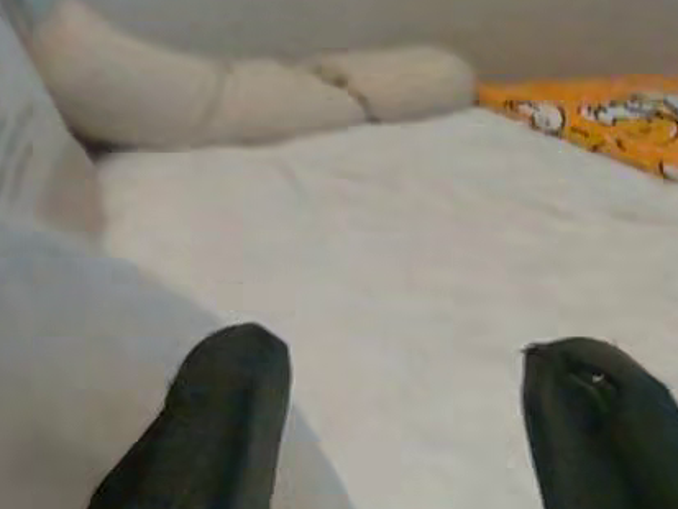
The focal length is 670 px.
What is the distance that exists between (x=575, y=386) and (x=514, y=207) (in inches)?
30.43

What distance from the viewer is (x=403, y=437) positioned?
1.493ft

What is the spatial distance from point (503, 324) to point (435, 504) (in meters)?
0.23

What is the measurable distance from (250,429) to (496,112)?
3.974 feet

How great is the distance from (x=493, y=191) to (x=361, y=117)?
356 millimetres

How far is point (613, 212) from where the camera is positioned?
0.81 metres

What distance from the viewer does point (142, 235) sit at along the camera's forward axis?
779 mm

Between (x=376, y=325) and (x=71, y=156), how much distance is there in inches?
19.10

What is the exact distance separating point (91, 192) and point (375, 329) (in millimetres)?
443

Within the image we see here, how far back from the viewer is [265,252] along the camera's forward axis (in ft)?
2.40

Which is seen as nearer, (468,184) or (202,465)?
(202,465)

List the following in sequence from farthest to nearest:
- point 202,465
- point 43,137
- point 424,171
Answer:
point 424,171 > point 43,137 > point 202,465

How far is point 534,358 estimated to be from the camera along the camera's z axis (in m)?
0.10

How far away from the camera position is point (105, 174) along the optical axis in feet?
3.10

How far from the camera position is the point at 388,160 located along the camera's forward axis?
0.98 metres

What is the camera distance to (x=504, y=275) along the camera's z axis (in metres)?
0.67

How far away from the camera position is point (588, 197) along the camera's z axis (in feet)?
2.81

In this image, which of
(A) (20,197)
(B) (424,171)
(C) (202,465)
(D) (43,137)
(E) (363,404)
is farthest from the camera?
(B) (424,171)

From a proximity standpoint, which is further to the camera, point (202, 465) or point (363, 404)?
point (363, 404)

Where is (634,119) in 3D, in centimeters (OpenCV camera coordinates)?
(49.7, -22.6, 114.0)

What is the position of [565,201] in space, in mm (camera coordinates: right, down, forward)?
(284, -65, 847)

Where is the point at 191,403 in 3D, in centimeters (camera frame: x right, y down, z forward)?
(-1.7, 1.7, 7.6)
